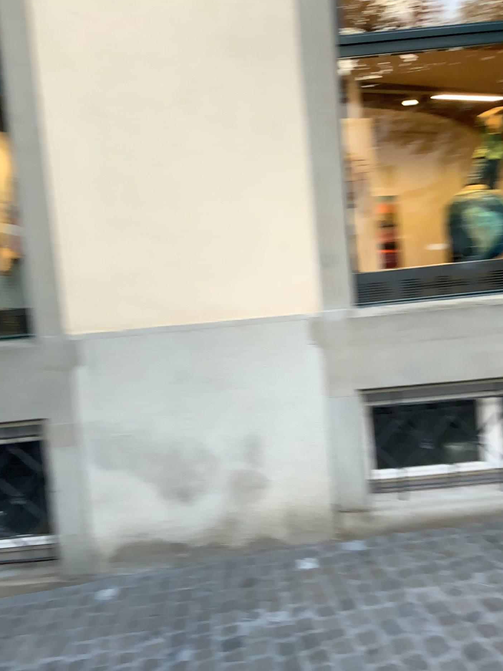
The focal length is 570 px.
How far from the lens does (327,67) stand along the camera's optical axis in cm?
276

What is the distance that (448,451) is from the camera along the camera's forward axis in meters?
3.07

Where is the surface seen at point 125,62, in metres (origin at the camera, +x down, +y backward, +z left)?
(-1.35, -2.81, 0.62)

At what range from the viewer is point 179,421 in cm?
294

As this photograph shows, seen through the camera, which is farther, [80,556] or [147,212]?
[80,556]

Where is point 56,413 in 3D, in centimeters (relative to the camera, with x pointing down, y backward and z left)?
(41, -297, 101)

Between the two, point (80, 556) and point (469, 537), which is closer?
point (469, 537)

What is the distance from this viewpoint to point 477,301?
2860 millimetres

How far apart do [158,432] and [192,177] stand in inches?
51.4

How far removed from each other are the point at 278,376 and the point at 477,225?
1471 millimetres

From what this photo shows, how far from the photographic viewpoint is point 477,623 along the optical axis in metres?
2.15

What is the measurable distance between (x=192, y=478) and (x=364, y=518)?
2.96 ft

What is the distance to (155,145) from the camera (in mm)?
2836

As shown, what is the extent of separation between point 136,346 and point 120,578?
1190mm

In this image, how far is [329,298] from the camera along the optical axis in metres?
2.86

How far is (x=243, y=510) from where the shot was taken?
9.73 ft

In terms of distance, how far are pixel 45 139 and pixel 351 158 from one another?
1537mm

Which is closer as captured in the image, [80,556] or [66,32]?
[66,32]

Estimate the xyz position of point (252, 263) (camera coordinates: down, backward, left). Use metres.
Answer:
(-0.36, -2.86, 0.00)

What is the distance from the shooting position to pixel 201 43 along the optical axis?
2787 millimetres

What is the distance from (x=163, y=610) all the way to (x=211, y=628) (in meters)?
0.31
